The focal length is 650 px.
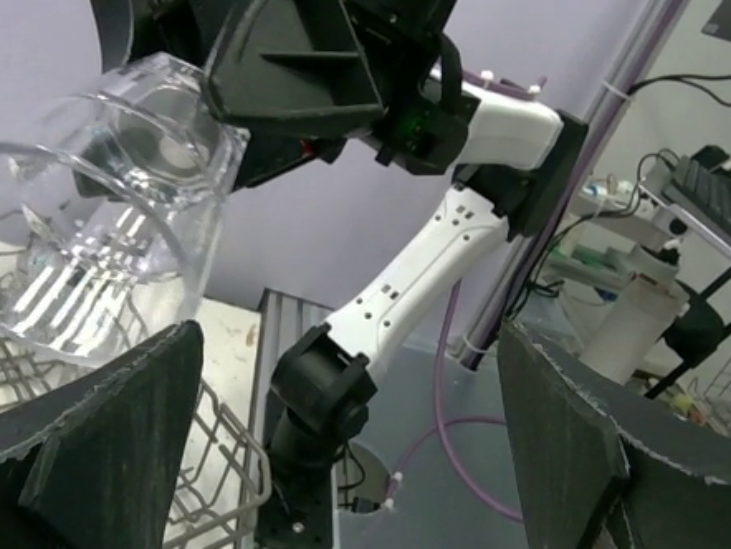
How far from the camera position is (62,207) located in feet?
0.452

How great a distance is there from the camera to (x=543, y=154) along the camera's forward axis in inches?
22.24

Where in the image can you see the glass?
(70, 242)

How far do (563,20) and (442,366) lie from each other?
0.464m

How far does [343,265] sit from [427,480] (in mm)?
308

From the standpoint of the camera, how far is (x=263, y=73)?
198 millimetres

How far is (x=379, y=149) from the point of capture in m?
0.387

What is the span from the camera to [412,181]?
0.818 m

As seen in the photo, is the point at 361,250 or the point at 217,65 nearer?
the point at 217,65

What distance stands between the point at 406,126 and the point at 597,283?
0.974m

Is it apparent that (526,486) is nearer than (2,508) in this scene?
No

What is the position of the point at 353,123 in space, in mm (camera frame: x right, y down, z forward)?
(-4, -54, 229)

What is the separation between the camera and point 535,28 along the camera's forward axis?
72.2 centimetres

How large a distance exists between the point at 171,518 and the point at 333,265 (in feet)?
1.351

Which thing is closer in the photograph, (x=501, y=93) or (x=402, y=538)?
(x=501, y=93)

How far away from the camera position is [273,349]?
2.566 feet

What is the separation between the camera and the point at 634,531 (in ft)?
0.242

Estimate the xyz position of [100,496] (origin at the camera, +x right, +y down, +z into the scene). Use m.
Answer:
(-0.039, 0.033, 0.096)
